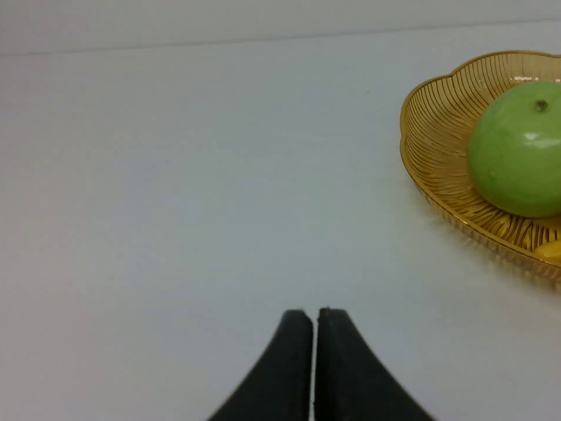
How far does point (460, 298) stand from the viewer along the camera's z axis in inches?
11.42

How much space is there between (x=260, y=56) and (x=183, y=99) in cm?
10.6

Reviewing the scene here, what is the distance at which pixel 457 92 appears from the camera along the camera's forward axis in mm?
406

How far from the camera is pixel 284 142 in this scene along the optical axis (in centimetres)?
42.1

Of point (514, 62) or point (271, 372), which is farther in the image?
point (514, 62)

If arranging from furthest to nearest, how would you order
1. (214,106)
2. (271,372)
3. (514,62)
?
(214,106) → (514,62) → (271,372)

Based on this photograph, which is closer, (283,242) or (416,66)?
(283,242)

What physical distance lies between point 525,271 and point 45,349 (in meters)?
0.270

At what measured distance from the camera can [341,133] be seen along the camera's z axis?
426 mm

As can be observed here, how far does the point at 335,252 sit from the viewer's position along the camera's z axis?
324 mm

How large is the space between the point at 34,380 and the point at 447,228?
25.0cm

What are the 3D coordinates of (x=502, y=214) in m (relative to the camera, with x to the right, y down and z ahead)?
(0.139, 0.003, 0.327)

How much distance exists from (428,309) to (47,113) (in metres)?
0.375

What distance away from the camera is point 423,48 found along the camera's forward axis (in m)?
0.532

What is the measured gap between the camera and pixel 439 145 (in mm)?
380

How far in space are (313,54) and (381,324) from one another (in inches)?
13.45

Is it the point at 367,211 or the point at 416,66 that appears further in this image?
the point at 416,66

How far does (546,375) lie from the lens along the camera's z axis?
250 millimetres

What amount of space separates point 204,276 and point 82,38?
14.78 inches

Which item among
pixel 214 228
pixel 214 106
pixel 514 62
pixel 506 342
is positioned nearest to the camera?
pixel 506 342

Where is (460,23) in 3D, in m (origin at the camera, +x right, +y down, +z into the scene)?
(0.194, -0.202, 0.566)

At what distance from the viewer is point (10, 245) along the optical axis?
0.353 metres

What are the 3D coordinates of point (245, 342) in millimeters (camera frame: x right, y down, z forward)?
(-18, 70, 279)
